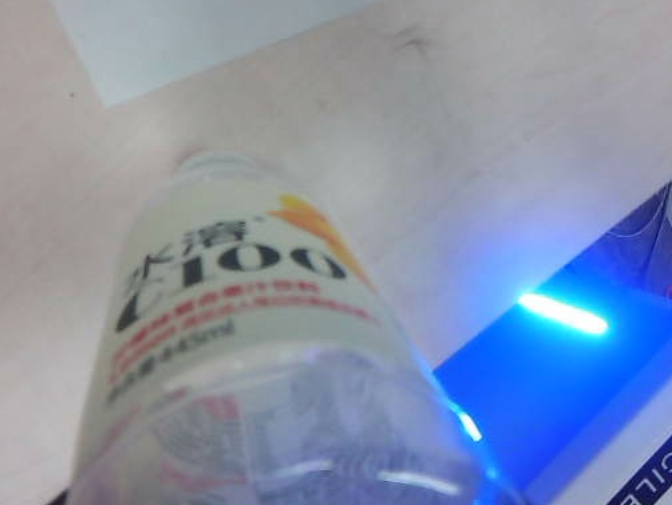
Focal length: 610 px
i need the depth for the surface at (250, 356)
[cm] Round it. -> ~10 centimeters
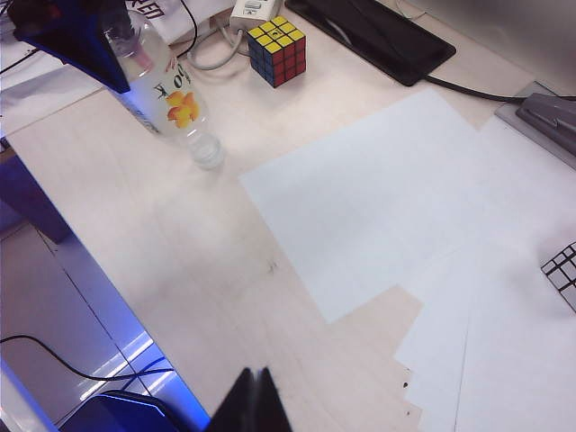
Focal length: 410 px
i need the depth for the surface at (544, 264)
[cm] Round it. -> ~43 centimeters
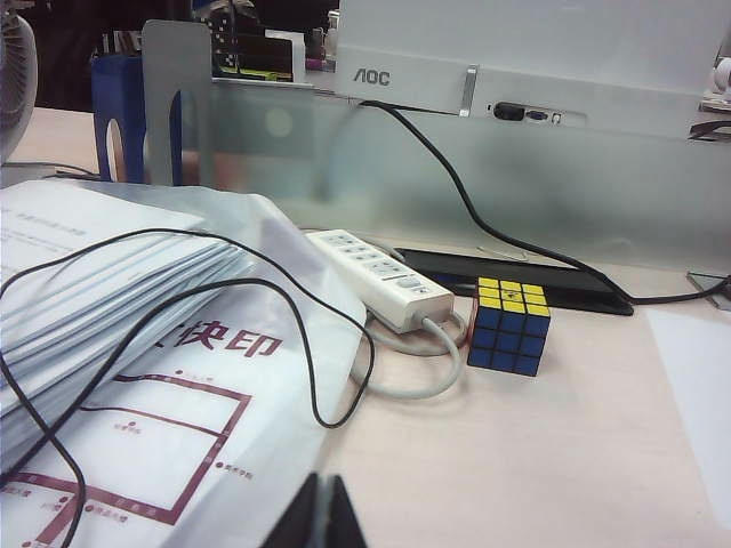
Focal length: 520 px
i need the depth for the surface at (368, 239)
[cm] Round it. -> ~68 centimeters
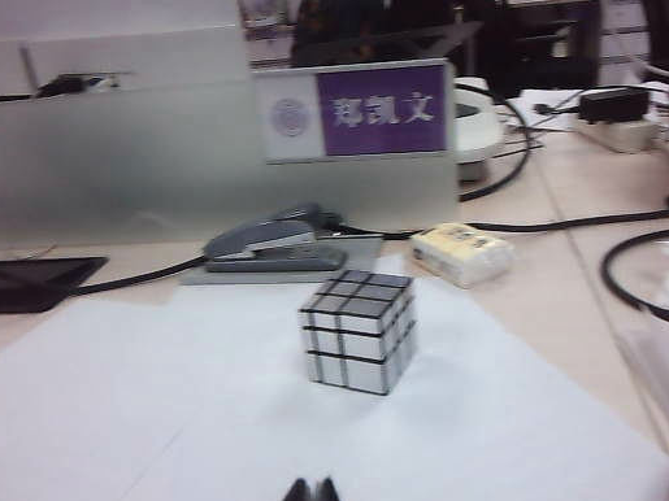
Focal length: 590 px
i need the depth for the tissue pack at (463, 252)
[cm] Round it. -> ~49 centimeters
